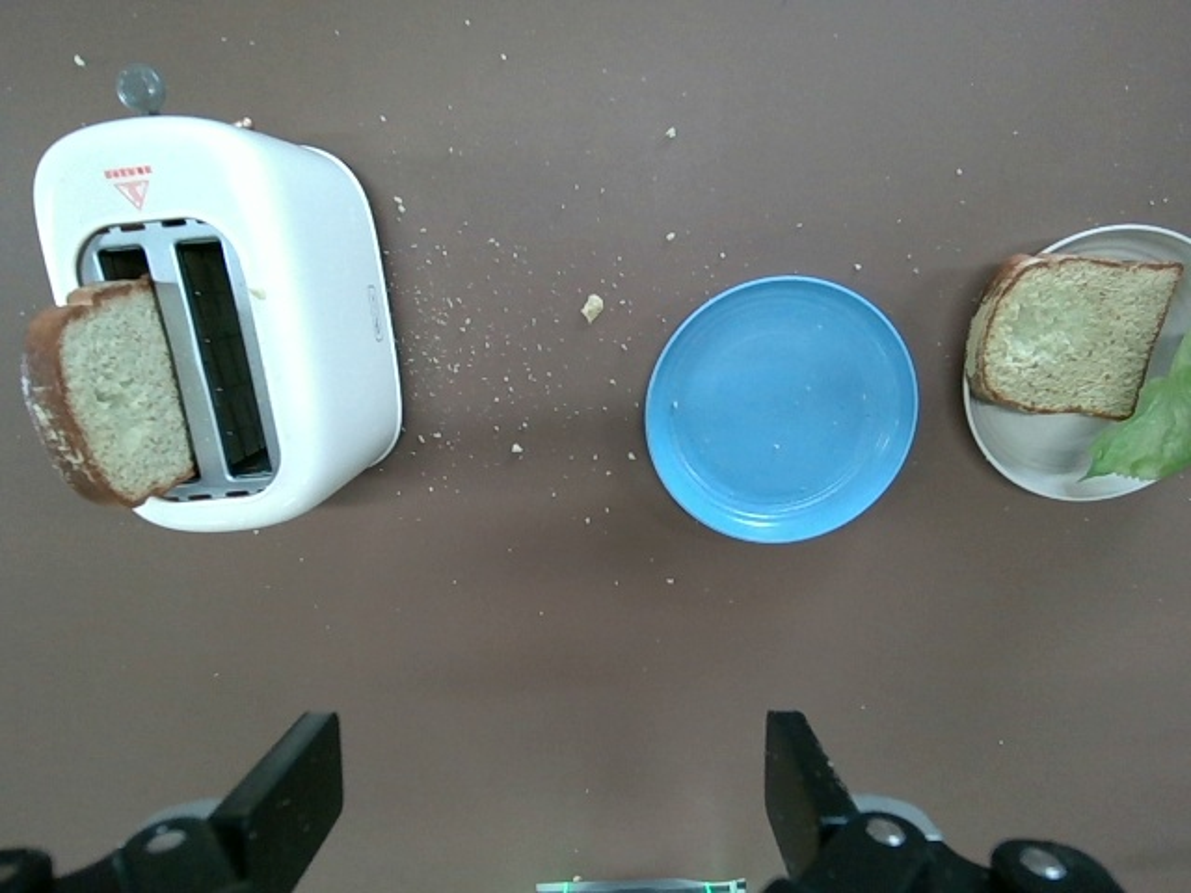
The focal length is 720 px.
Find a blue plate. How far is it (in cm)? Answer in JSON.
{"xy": [784, 391], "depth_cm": 53.6}
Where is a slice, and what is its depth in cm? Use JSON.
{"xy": [97, 371], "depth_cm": 33.7}
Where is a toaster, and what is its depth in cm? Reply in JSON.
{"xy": [250, 231], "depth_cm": 36.5}
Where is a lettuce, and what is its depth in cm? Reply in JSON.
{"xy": [1147, 447], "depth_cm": 48.4}
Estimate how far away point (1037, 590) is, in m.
0.579
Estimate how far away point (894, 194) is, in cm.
50.4
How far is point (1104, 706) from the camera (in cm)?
60.5
